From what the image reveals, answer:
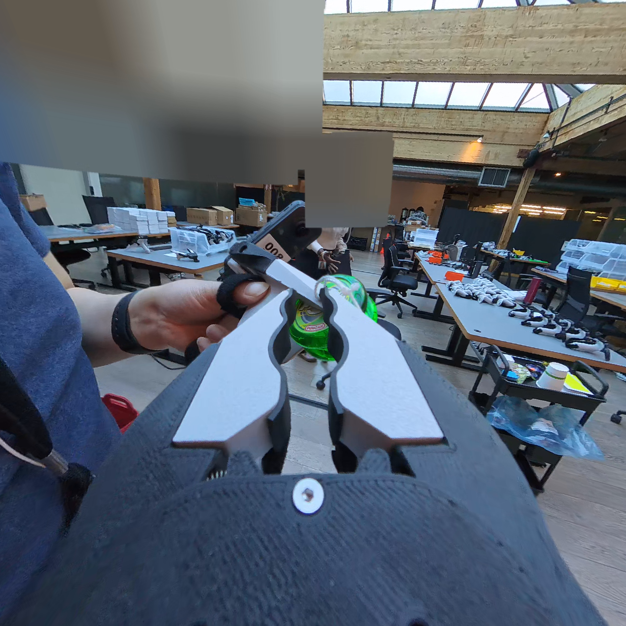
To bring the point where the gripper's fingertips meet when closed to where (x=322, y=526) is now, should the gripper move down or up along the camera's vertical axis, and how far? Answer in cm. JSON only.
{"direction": "down", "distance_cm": 5.1}

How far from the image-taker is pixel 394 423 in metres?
0.067

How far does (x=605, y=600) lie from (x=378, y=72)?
462.8 centimetres

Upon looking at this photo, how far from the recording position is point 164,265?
1.747 m

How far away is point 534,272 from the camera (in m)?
4.231

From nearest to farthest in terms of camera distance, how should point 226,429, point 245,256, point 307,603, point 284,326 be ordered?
point 307,603 < point 226,429 < point 284,326 < point 245,256

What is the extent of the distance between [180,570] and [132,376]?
2.308 meters

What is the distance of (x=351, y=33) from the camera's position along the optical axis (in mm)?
3155

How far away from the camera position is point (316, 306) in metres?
0.157

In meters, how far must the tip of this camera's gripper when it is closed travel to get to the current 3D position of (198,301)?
0.114

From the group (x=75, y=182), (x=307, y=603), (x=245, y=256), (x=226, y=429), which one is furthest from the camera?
(x=75, y=182)

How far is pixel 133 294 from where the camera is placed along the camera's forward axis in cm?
25.8

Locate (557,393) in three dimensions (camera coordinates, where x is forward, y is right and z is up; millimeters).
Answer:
(1103, 1027, -339)

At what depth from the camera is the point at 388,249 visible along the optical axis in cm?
355.8

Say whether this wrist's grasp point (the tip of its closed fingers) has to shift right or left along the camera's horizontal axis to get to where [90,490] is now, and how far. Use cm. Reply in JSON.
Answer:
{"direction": "left", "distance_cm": 4.5}

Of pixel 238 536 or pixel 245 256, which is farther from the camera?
pixel 245 256

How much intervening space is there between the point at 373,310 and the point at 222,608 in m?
0.141

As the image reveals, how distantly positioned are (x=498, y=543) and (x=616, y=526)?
2.166 meters

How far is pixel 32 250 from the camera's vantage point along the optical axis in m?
0.202

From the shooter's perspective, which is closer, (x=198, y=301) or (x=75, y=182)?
(x=198, y=301)

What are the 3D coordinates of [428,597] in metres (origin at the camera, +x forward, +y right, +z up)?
(0.039, 0.017, -0.042)

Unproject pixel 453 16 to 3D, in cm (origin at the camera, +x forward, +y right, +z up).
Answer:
(288.4, 153.7, 325.2)

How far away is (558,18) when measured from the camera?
8.824 feet

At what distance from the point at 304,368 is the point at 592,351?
176.3cm

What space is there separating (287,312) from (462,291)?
2.278m

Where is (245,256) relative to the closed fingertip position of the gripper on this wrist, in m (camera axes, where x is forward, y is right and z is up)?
(0.048, -0.050, 0.030)

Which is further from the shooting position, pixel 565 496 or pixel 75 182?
pixel 75 182
